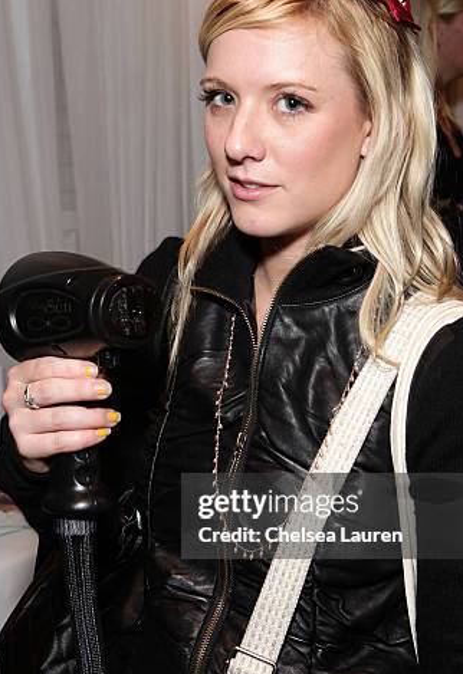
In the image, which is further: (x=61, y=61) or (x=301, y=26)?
(x=61, y=61)

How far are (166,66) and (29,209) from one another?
53 cm

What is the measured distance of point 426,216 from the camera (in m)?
1.07

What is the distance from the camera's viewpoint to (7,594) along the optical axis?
4.90 feet

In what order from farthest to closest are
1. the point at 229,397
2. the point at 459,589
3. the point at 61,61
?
the point at 61,61 → the point at 229,397 → the point at 459,589

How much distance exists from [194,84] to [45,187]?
1.72 ft

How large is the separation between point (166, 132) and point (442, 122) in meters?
0.87

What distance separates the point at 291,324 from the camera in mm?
1000

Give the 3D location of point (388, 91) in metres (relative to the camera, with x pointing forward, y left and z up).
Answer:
(1.01, -0.16, 0.25)

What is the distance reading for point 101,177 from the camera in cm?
220

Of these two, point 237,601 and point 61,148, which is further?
point 61,148

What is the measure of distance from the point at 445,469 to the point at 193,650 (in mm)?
319

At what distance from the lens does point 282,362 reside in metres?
1.00

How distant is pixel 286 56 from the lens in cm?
95

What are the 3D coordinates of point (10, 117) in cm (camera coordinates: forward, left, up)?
(195, 43, 43)

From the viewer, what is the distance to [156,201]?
2.35 m

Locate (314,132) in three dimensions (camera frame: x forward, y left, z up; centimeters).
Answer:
(96, -8, 20)

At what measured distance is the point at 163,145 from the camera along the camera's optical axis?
2349 millimetres

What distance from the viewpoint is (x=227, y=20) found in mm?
979

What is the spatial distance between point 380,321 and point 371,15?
31cm

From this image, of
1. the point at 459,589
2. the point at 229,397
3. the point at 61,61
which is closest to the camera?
the point at 459,589

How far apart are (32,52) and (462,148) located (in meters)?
1.37
